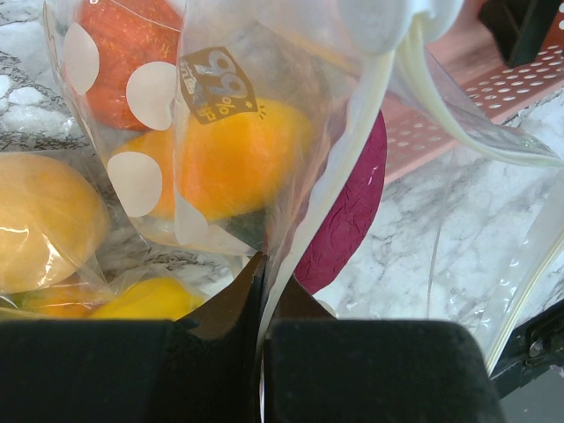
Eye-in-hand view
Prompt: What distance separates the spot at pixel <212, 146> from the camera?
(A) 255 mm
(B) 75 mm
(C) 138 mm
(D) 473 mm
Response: C

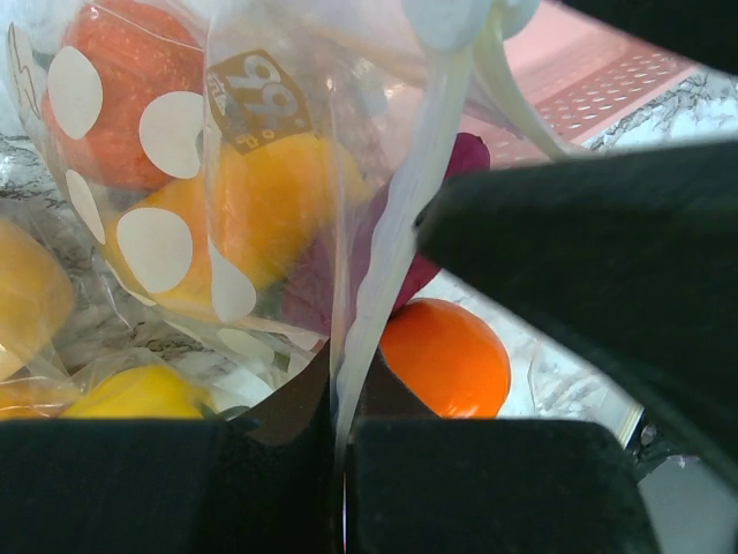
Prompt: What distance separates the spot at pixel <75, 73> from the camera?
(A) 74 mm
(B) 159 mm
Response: B

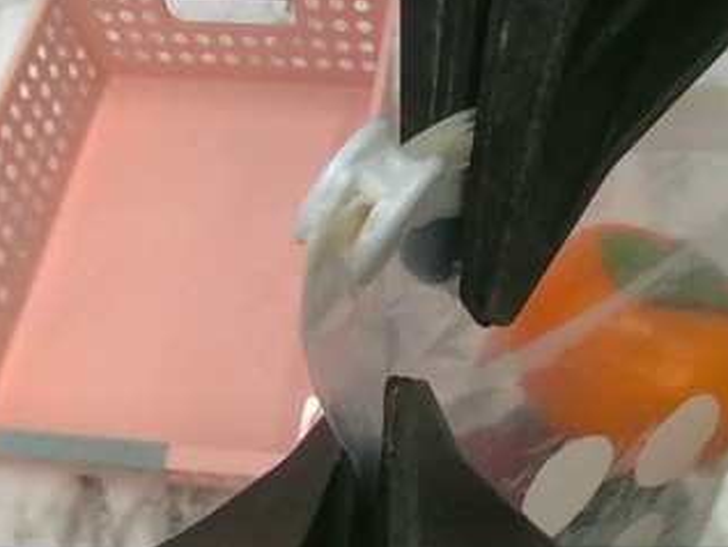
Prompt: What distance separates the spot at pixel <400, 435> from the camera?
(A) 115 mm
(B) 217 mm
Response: A

